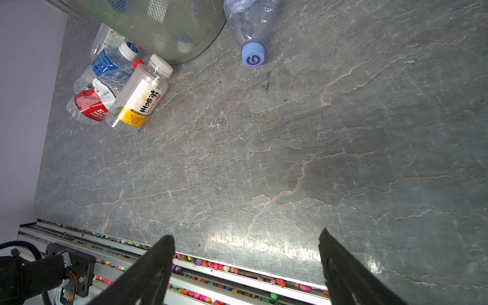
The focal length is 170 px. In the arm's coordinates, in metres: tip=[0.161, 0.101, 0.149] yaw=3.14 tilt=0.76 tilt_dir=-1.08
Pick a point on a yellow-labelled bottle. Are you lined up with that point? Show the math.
Yellow-labelled bottle: at (141, 94)
Going straight down, the gripper lands at: (289, 207)
Gap right in the image ≈ -0.246 m
Gap up in the image ≈ 0.178 m
Image right, in the arm's axes = (cos(yaw), sin(yaw)) = (cos(3.14), sin(3.14)) = (-1.000, 0.002)
Image up, in the arm's axes = (-sin(yaw), cos(yaw)) = (-0.002, -1.000)
Move = gap right * image right + gap up * image up = -0.246 * (-1.000, 0.002) + 0.178 * (-0.002, -1.000) = (0.246, -0.178) m
Goal = tip + move = (0.161, 0.101) + (0.246, -0.178) = (0.407, -0.077) m
Length of the move = sqrt(0.246^2 + (-0.178)^2) = 0.304 m
Lined up (within 0.02 m)? 0.304 >= 0.02, so no
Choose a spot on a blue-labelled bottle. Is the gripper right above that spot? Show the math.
Blue-labelled bottle: at (251, 15)
Going straight down, the gripper lands at: (289, 207)
Gap right in the image ≈ -0.034 m
Gap up in the image ≈ 0.255 m
Image right, in the arm's axes = (cos(yaw), sin(yaw)) = (cos(3.14), sin(3.14)) = (-1.000, 0.002)
Image up, in the arm's axes = (-sin(yaw), cos(yaw)) = (-0.002, -1.000)
Move = gap right * image right + gap up * image up = -0.034 * (-1.000, 0.002) + 0.255 * (-0.002, -1.000) = (0.033, -0.255) m
Goal = tip + move = (0.161, 0.101) + (0.033, -0.255) = (0.194, -0.154) m
Length of the move = sqrt(0.033^2 + (-0.255)^2) = 0.257 m
Lined up (within 0.02 m)? 0.257 >= 0.02, so no
